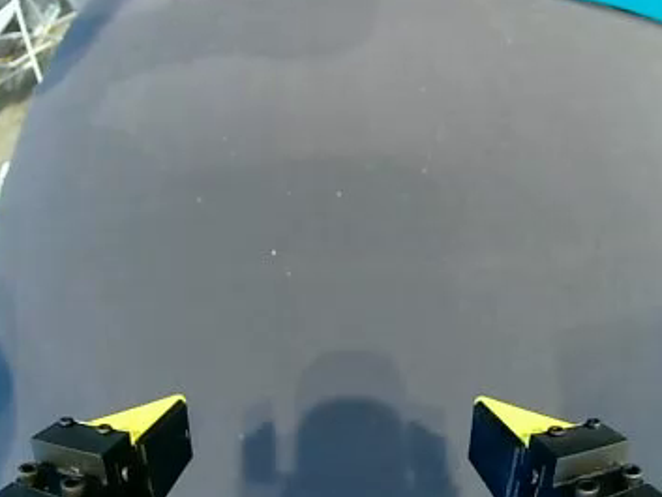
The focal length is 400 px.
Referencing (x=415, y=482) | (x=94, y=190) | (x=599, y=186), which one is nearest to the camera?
(x=415, y=482)

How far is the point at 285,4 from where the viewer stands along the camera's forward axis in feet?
1.21

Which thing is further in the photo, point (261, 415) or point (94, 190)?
point (94, 190)

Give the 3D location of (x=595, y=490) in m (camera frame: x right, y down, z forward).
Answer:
(0.053, 0.047, 0.054)

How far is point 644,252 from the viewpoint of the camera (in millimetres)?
253

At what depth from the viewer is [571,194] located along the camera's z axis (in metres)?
0.27

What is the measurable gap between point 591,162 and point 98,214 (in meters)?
0.42

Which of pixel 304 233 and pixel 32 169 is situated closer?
pixel 304 233

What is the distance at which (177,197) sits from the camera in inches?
11.46

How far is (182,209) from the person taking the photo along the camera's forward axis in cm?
28.7

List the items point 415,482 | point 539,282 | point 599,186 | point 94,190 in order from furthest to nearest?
point 94,190 → point 599,186 → point 539,282 → point 415,482

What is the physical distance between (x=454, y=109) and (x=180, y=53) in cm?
27.5

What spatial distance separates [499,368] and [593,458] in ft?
0.60

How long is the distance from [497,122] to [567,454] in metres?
0.29

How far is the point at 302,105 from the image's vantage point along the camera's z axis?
0.31 m

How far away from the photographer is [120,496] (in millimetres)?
65

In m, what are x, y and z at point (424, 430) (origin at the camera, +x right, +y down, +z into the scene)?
(0.059, 0.114, 0.224)

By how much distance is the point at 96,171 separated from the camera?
1.008 ft

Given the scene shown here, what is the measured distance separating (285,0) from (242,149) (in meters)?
0.20

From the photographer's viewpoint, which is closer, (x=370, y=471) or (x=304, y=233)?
(x=370, y=471)

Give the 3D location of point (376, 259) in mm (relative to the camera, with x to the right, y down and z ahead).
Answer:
(30, 8, 264)

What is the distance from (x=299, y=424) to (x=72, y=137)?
34.2 cm

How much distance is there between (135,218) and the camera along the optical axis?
0.29 meters
